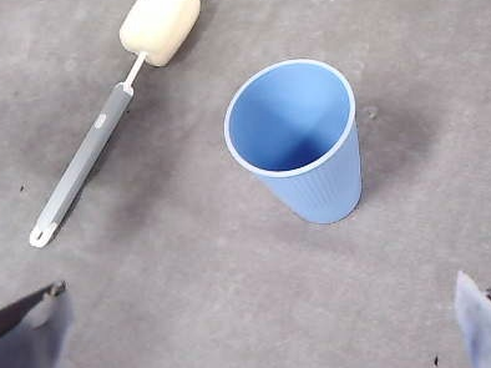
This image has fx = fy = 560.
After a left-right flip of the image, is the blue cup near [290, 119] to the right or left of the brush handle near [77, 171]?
Left.

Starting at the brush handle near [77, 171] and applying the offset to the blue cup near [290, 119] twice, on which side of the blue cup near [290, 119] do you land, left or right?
Right.

